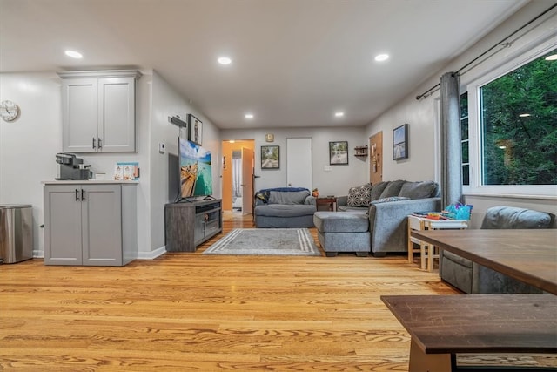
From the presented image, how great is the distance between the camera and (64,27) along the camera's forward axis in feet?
7.30

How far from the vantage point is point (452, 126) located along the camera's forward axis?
271 cm

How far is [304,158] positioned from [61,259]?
4979mm

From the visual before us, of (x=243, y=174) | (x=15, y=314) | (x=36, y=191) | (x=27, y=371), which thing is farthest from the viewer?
(x=243, y=174)

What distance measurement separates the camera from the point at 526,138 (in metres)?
2.17

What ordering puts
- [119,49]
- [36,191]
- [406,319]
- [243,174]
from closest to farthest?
[406,319]
[119,49]
[36,191]
[243,174]

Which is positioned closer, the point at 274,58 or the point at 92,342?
the point at 92,342

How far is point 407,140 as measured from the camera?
4.00m

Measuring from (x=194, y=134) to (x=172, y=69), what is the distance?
4.55 ft

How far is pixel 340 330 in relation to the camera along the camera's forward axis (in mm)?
1483

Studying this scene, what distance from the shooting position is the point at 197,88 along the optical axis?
12.0 feet

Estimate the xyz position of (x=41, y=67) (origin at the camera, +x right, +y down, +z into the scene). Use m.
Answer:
(-2.89, -1.44, 3.00)

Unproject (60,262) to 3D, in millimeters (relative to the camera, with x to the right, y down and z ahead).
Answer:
(-2448, 860, 2762)

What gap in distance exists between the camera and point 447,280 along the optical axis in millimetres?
2182

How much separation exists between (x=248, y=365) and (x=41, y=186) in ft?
11.7

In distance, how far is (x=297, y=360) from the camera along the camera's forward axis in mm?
1239

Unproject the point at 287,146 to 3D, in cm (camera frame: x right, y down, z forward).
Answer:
(24, -101, 634)

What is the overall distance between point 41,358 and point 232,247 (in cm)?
228

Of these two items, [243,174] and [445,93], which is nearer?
[445,93]

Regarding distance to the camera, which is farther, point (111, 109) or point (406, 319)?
point (111, 109)

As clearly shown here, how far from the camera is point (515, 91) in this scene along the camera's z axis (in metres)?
2.27

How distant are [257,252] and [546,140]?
3.01 meters

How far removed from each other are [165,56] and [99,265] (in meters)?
2.44
